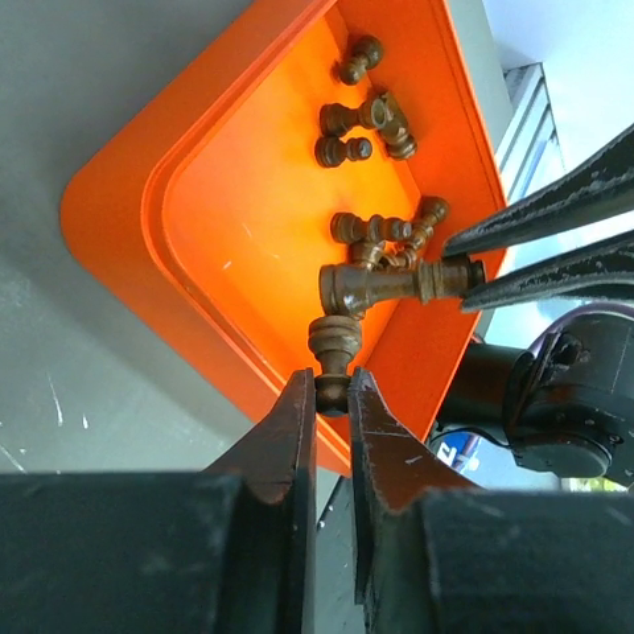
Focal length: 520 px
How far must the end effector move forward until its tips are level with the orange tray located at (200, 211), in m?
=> 0.086 m
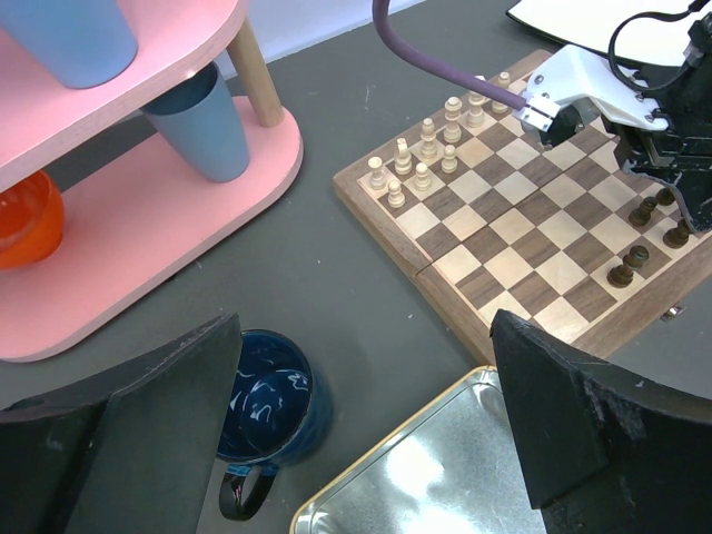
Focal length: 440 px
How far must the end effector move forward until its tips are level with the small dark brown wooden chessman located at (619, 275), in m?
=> 0.134 m
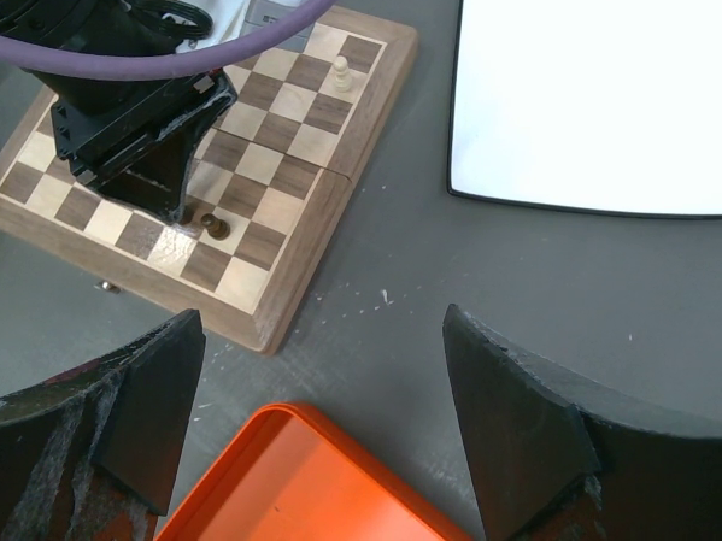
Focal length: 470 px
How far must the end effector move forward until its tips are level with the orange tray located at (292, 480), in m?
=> 0.009 m
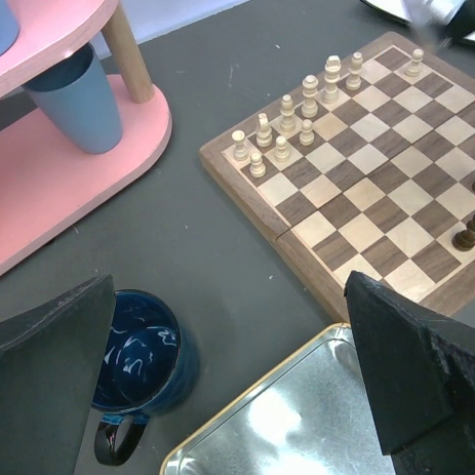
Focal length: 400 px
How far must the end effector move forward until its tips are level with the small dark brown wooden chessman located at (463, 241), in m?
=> 0.133 m
